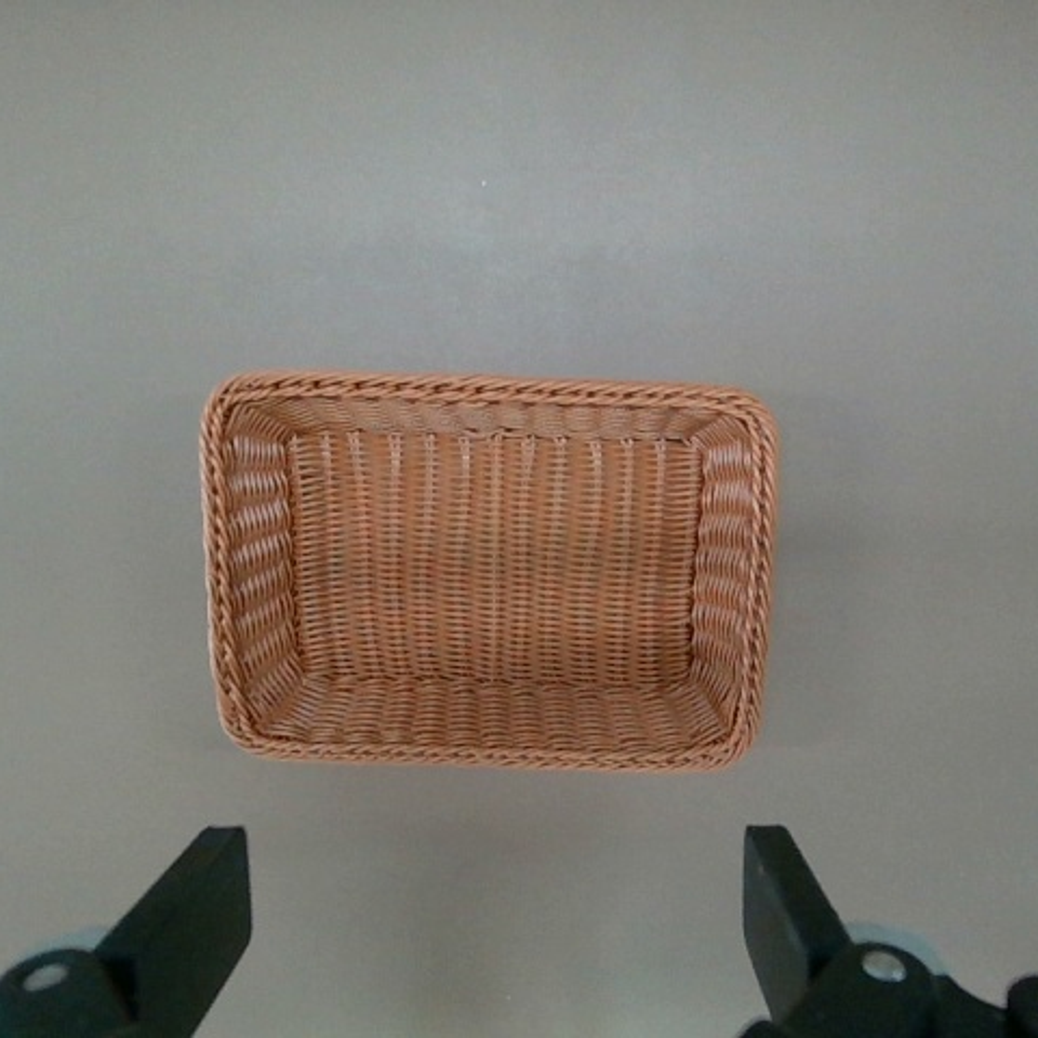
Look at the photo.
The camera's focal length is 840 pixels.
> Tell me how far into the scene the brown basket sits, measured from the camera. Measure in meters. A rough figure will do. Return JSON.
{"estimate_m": 0.57}
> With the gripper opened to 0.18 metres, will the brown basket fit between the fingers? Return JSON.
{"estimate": false}
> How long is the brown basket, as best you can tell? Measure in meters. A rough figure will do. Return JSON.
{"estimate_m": 0.34}
